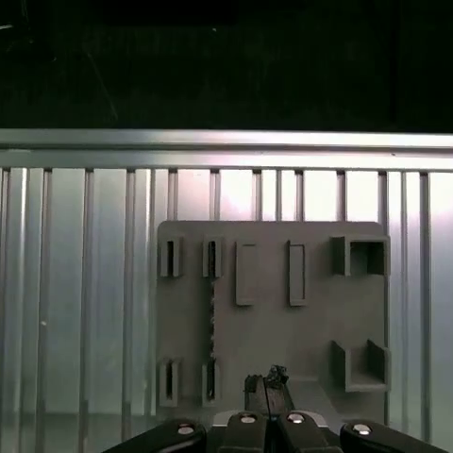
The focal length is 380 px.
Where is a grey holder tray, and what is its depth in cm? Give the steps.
Position in the image: (298, 287)
Endpoints: (157, 321), (384, 322)
Size in pixels = sqrt((384 - 157)^2 + (322 - 321)^2) = 227 px
Actual size: about 20.9 cm
Depth = focal length * actual size / size in pixels = 380 * 20.9 / 227 = 35.0 cm
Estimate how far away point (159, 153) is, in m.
0.35
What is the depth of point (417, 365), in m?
0.35
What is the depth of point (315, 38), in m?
1.17
